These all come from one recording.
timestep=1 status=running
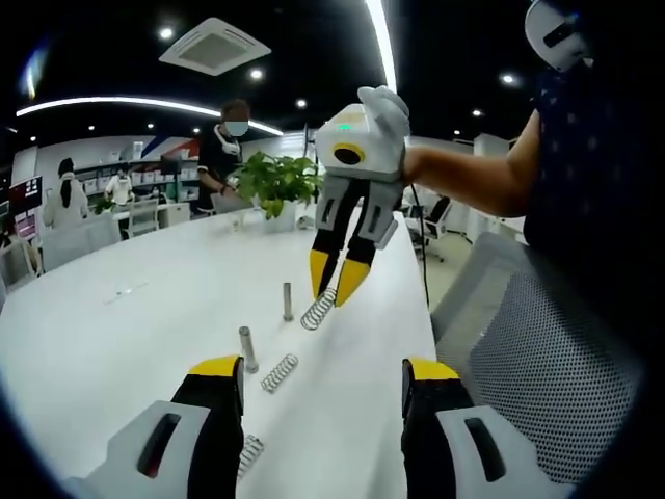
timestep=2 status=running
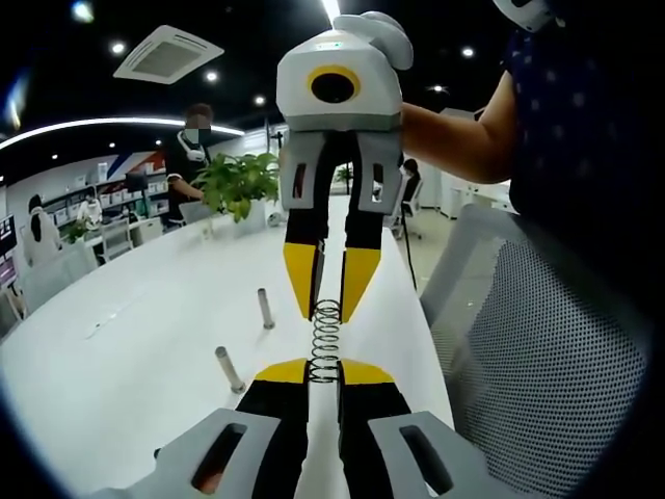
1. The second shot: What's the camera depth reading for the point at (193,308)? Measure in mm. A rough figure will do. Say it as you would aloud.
Three hundred thirty-one millimetres.
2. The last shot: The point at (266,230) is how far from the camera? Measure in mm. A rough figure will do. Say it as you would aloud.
Eight hundred thirty millimetres.
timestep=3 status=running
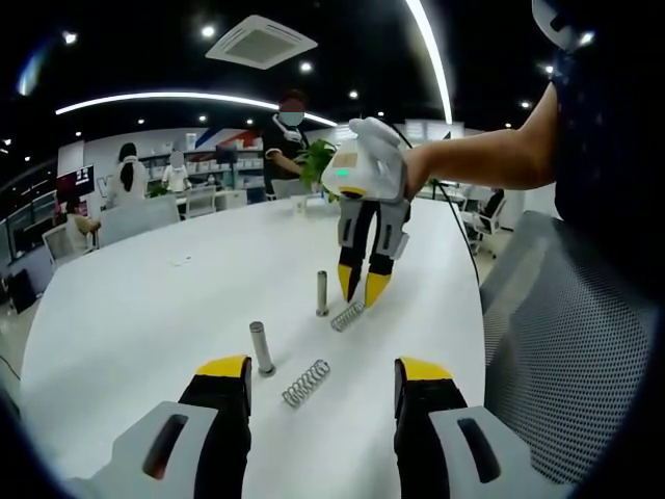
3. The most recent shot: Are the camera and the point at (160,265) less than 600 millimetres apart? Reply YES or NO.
YES.
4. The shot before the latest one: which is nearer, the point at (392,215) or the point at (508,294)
The point at (392,215).
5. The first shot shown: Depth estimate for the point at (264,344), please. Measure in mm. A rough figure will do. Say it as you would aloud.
Two hundred fifty-eight millimetres.
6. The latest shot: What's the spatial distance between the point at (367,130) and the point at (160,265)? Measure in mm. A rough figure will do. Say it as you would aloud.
Five hundred fifteen millimetres.
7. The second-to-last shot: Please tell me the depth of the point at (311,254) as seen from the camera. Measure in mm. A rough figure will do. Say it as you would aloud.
One hundred twenty-eight millimetres.
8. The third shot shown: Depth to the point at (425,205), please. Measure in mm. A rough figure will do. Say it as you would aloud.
One thousand three hundred twenty-nine millimetres.
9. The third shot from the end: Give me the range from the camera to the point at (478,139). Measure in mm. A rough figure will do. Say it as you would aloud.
Three thousand six hundred ninety-five millimetres.
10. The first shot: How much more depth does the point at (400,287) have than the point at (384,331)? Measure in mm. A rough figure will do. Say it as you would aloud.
One hundred thirty-seven millimetres.
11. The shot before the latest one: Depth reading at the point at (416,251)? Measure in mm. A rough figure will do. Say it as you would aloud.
Two thousand nine hundred three millimetres.
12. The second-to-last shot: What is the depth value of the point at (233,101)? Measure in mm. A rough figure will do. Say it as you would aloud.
Three thousand one hundred fifty-eight millimetres.
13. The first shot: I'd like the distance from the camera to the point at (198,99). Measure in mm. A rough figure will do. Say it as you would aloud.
Two thousand seven hundred fifty-one millimetres.
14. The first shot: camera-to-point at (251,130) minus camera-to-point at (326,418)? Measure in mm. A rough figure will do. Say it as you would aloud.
Four thousand six hundred sixty-five millimetres.
